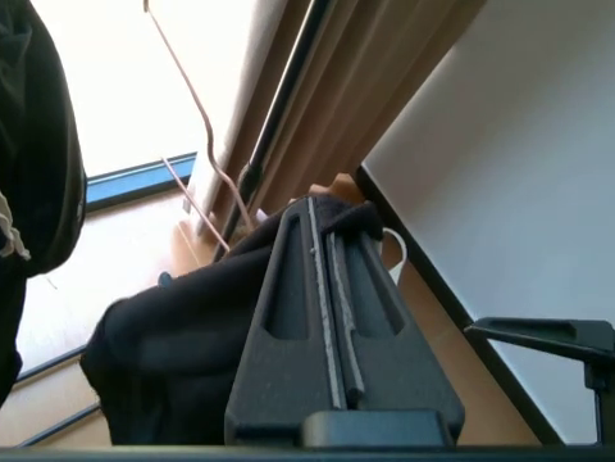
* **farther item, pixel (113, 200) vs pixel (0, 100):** Pixel (113, 200)
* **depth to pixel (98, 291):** 1.31 metres
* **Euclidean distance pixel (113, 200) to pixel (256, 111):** 0.71 metres
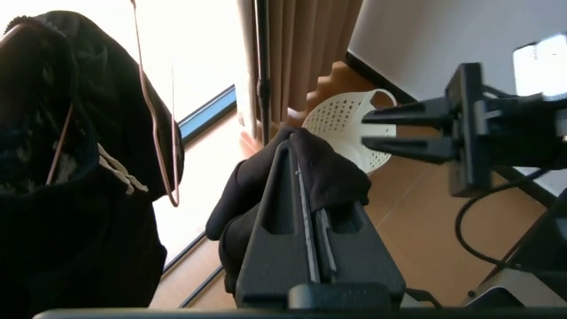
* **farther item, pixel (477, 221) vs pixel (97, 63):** Pixel (477, 221)
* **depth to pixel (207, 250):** 1.32 metres
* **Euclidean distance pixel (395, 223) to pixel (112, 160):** 1.28 metres
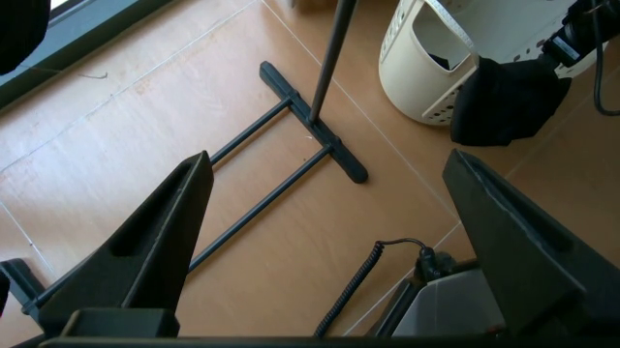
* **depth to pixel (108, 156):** 0.82 metres
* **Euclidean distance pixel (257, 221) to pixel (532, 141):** 0.82 metres
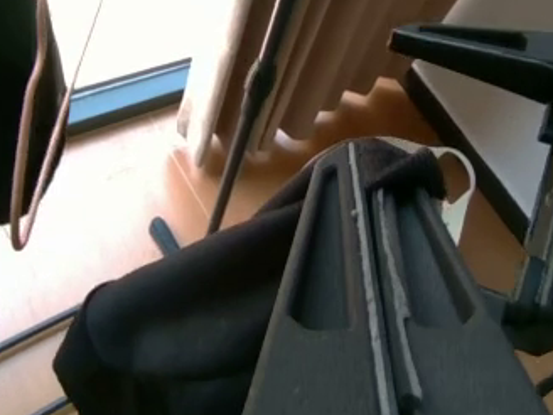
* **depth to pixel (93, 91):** 1.54 metres
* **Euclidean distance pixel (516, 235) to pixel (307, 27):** 0.99 metres
